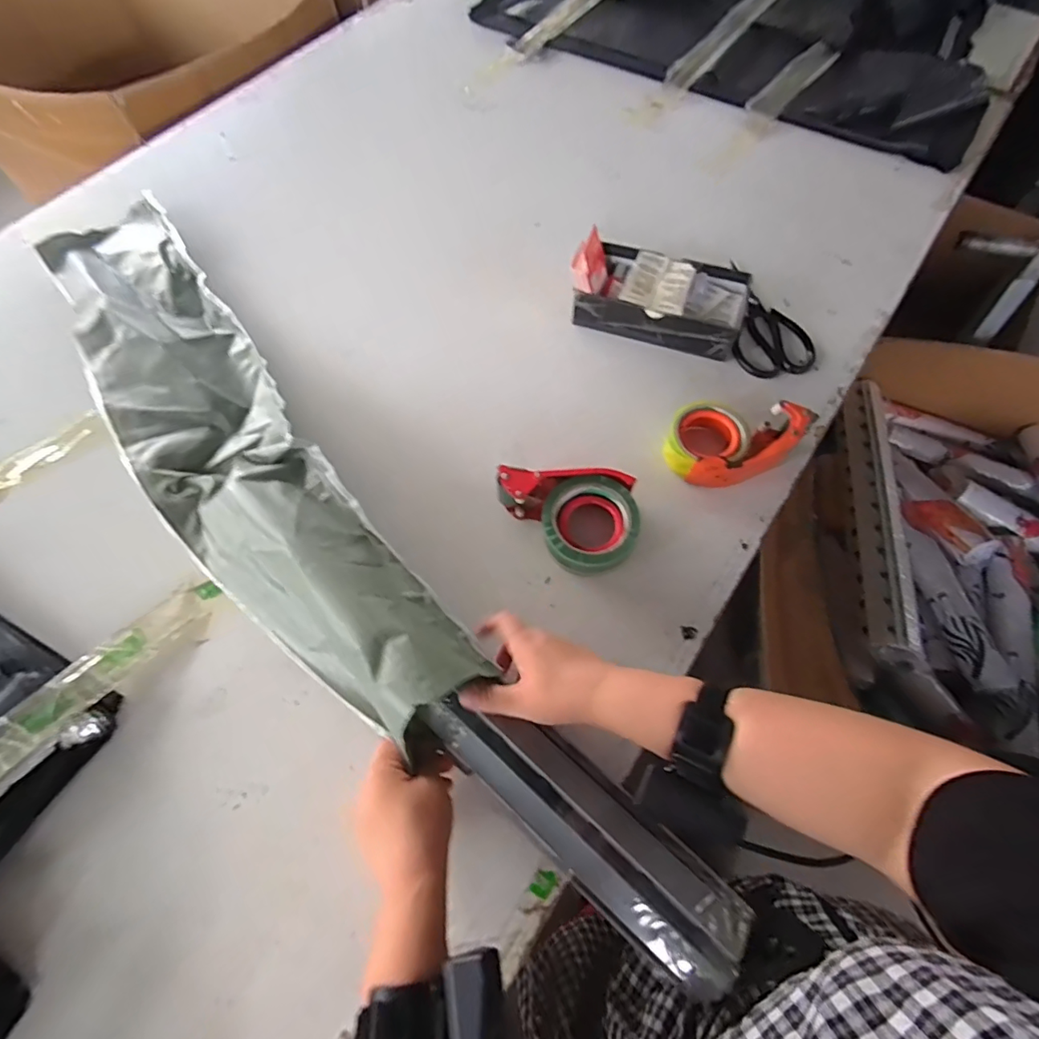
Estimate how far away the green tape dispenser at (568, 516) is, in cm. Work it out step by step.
Edges: (499, 500), (635, 500)
Physical size ≈ 15.2 cm
Apparent size = 635 - 499 = 136 px
Focal length ≈ 520 px
Depth = focal length * physical size / apparent size = 520 * 15.2 / 136 = 58.1 cm
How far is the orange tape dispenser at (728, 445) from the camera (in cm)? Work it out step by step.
Edges: (663, 443), (803, 438)
Physical size ≈ 16.4 cm
Apparent size = sqrt((803 - 663)^2 + (443 - 438)^2) = 140 px
Depth = focal length * physical size / apparent size = 520 * 16.4 / 140 = 60.9 cm
